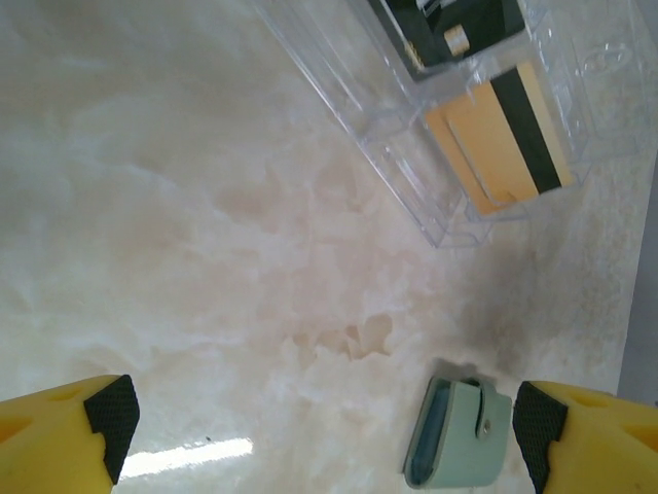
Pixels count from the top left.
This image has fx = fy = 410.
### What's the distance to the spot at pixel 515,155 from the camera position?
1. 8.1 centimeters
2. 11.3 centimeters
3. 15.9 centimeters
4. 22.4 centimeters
4. 22.4 centimeters

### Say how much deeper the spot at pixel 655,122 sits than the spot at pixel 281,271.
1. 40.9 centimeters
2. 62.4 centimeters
1. 40.9 centimeters

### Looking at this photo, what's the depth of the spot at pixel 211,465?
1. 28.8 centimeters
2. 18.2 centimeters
2. 18.2 centimeters

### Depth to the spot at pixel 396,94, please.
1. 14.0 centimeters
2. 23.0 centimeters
2. 23.0 centimeters

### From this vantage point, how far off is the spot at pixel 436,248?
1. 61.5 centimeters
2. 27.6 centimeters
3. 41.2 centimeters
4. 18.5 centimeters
2. 27.6 centimeters

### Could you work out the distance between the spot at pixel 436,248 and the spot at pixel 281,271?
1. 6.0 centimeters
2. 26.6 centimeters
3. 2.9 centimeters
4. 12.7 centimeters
4. 12.7 centimeters

